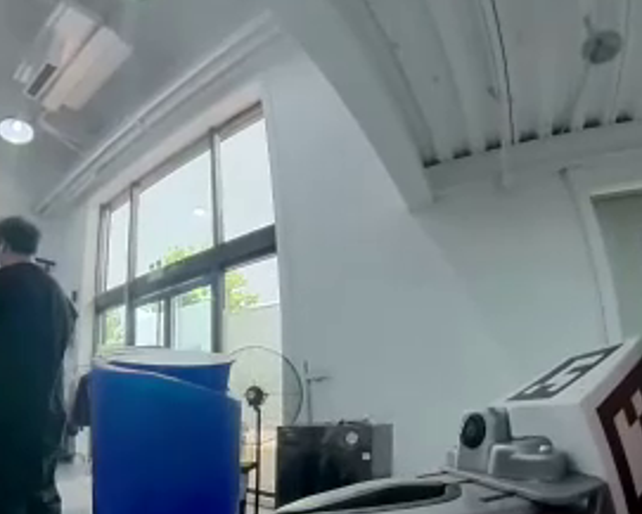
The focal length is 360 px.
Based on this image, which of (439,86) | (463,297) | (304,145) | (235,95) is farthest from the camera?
(235,95)

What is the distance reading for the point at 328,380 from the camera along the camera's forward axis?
8.924ft

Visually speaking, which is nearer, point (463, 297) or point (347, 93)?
point (347, 93)

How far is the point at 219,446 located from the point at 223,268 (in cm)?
392.7

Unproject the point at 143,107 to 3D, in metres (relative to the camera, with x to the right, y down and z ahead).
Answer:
(-2.019, -2.002, 4.194)

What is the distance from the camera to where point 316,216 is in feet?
10.550

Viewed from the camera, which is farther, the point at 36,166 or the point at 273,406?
the point at 36,166

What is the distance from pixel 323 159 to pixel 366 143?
0.387 meters

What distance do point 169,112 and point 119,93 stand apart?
2.827ft

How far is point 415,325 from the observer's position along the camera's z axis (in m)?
2.618

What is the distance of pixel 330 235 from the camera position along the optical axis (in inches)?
122.31

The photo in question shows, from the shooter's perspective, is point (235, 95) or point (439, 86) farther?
point (235, 95)

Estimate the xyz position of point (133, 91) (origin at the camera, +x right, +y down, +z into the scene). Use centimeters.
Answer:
(-227.2, -240.7, 446.1)

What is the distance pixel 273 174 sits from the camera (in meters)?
3.549

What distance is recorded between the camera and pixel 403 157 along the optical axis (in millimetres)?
2290

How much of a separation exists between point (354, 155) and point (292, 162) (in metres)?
0.591

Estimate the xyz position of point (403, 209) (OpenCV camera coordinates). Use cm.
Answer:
(61.0, -35.2, 290.6)

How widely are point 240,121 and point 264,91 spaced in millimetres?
582

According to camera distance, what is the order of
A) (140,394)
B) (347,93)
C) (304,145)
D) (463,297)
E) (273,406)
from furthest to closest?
(304,145)
(273,406)
(463,297)
(347,93)
(140,394)

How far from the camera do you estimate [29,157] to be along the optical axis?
193.40 inches

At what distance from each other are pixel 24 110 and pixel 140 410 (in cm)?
649.7

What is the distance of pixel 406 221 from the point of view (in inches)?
113.00

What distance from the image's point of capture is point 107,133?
474.0cm
